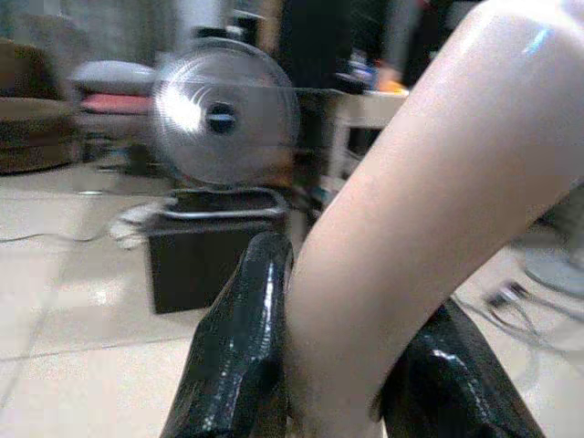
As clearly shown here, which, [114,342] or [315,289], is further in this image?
[114,342]

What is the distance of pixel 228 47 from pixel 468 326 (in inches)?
42.32

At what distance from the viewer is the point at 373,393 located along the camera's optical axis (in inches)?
2.52

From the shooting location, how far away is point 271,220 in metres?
1.119

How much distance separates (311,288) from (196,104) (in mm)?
1041

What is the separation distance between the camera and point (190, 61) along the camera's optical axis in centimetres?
101.1

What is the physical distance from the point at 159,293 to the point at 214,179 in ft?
1.211

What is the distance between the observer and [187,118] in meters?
1.011

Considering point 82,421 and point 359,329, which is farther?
point 82,421

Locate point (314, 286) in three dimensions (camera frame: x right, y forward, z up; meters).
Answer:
(0.003, 0.061, -0.012)

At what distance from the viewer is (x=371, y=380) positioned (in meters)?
0.062

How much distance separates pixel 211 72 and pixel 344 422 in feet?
3.529

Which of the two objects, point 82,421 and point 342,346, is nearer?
point 342,346

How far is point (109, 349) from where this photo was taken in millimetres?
979

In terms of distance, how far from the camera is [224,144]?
1041 millimetres

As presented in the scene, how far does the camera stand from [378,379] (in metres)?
0.062

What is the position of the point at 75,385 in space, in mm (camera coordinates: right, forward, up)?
(-530, 893, -416)

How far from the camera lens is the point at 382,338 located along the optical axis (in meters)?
0.059

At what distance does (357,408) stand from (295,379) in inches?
0.48

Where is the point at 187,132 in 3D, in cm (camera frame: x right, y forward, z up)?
(-29.0, 101.3, 22.4)

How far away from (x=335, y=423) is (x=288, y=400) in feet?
0.036
